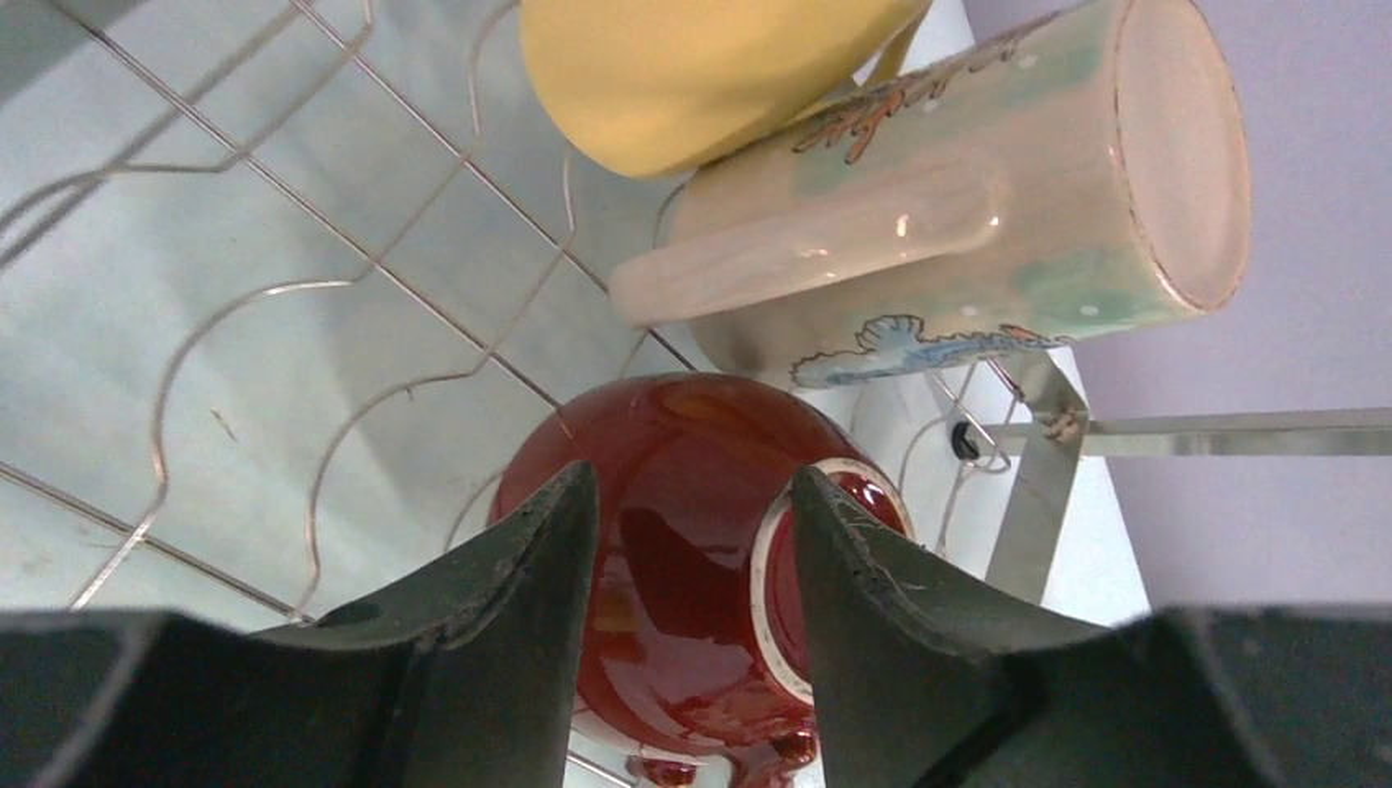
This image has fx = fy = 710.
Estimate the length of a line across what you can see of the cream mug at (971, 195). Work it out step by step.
True span ≈ 16.0 cm
Endpoints: (616, 271), (1244, 138)
Span in the image = √((1244 − 616)² + (271 − 138)²) = 642 px
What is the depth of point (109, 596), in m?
0.180
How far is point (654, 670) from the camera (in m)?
0.149
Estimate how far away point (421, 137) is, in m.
0.236
